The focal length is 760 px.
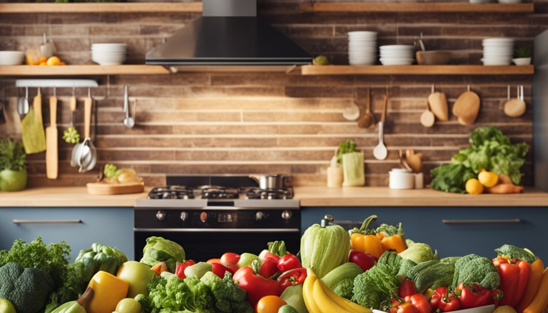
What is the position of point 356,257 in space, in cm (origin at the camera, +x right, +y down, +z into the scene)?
(24, 29, 218)

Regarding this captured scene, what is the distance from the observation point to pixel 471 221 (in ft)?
14.5

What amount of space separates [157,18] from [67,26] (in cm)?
61

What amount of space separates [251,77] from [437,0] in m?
1.36

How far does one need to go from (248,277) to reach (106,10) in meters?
3.42

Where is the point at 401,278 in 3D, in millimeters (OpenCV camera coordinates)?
(324, 309, 1922)

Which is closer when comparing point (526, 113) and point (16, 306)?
point (16, 306)

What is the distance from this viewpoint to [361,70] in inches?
193

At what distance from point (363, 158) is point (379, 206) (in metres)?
0.79

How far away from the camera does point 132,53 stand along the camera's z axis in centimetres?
519

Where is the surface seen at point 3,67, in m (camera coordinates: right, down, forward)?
(-1.76, -0.57, 4.96)

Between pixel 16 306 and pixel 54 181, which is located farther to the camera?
pixel 54 181

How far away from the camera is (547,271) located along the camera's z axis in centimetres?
198

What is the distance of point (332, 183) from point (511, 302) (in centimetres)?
317

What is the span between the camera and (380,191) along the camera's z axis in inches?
189

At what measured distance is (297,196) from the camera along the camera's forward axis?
4.53 m

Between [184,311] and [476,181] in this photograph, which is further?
[476,181]

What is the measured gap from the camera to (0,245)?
4464 mm

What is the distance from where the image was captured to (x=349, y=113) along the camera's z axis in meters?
5.15

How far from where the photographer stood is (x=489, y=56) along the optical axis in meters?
4.99

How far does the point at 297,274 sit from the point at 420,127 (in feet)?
11.0
